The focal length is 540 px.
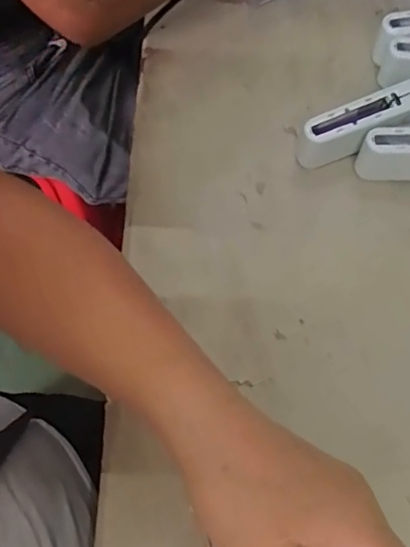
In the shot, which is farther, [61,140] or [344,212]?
[61,140]

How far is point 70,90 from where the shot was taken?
0.625 metres

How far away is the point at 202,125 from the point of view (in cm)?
44.5

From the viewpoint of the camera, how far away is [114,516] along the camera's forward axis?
343mm

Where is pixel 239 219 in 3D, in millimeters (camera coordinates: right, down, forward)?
(27, -41, 418)

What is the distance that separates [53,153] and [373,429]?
0.464 m

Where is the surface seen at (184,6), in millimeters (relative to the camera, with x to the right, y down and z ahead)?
(-18, -234, 487)

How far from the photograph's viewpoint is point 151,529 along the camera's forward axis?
341mm

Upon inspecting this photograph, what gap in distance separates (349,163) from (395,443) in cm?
21.9

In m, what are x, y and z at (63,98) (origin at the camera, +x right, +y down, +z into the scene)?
(-0.159, -0.197, 0.625)

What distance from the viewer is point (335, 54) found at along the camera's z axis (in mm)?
471

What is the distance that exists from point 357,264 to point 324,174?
80mm

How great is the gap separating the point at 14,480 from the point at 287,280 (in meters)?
0.239

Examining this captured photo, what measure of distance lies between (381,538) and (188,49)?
403mm

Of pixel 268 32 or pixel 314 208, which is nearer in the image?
pixel 314 208

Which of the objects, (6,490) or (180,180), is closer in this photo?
(6,490)

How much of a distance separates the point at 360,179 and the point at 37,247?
0.274 meters

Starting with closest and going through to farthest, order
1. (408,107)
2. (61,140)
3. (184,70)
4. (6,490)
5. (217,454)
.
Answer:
(217,454), (6,490), (408,107), (184,70), (61,140)

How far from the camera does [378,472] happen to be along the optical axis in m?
0.355

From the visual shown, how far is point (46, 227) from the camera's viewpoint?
0.919ft

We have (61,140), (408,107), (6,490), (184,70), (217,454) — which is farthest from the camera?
(61,140)

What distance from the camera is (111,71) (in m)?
0.638

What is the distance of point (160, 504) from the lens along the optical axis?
1.135 ft
